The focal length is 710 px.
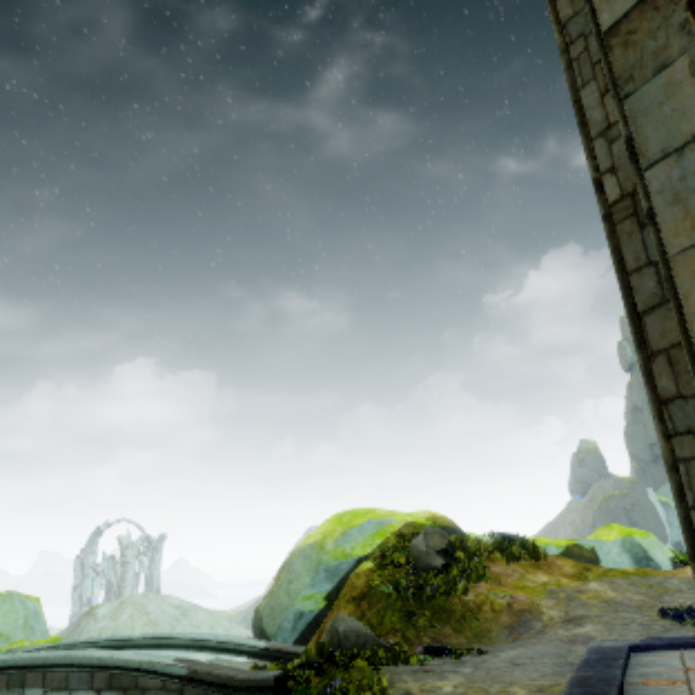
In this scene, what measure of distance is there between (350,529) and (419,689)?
10692mm

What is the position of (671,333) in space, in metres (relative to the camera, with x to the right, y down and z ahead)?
(2.82, -0.19, 6.25)

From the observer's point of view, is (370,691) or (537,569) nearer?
(370,691)

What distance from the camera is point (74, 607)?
84378mm

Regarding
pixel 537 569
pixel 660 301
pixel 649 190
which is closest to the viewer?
pixel 649 190

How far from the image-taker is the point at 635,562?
28524 millimetres

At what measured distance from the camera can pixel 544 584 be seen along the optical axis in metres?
20.3

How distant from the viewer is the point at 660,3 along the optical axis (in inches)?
118

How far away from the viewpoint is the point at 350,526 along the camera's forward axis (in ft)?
77.5

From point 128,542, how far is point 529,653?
77.4 metres

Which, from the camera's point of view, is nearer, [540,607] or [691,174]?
[691,174]

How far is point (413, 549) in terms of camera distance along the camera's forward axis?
20561 millimetres

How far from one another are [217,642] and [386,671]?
6.54 metres

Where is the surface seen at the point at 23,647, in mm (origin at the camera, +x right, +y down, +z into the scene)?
(-9584, 8488, 23313)

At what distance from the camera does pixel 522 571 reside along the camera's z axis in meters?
21.3

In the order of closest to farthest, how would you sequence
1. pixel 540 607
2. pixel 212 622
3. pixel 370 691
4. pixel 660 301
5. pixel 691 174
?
pixel 691 174 → pixel 660 301 → pixel 370 691 → pixel 540 607 → pixel 212 622

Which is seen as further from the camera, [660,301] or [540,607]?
[540,607]

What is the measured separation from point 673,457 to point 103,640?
17948 millimetres

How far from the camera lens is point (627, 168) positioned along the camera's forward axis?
6.64 metres

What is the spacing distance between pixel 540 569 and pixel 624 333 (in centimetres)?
6003

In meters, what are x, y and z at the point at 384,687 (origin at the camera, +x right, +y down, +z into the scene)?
(0.59, 5.11, 12.44)

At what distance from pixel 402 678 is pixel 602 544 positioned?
56.9 feet

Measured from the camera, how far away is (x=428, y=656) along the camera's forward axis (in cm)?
1625
